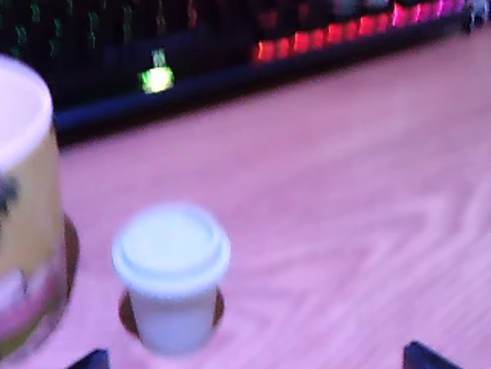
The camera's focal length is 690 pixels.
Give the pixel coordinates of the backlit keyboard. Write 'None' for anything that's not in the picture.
[237, 16]
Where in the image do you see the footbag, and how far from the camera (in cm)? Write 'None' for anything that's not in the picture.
None
